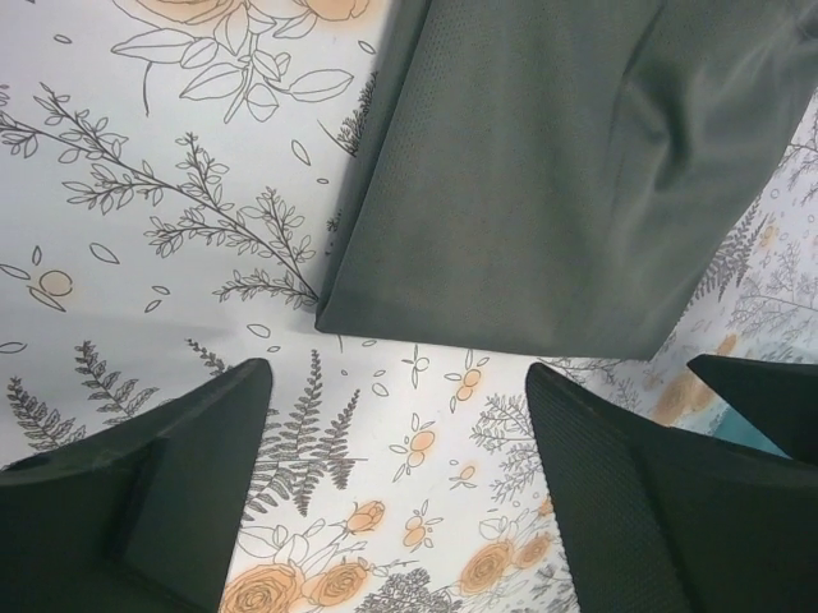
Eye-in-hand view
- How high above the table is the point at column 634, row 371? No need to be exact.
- 0.00 metres
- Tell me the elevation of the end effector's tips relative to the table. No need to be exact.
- 0.04 metres
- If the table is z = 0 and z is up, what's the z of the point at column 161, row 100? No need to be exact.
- 0.00 metres
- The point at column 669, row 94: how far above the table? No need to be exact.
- 0.02 metres
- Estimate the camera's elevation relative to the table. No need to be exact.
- 0.15 metres
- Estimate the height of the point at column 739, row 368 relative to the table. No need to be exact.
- 0.04 metres
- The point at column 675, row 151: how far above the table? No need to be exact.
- 0.02 metres
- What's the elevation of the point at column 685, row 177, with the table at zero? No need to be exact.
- 0.02 metres
